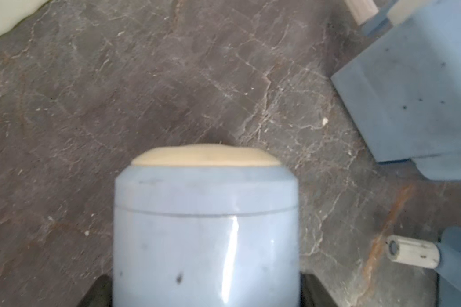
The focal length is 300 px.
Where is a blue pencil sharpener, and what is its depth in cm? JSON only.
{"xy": [206, 238], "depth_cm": 6.8}
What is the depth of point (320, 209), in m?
0.16
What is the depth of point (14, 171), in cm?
15.4
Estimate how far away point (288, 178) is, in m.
0.08
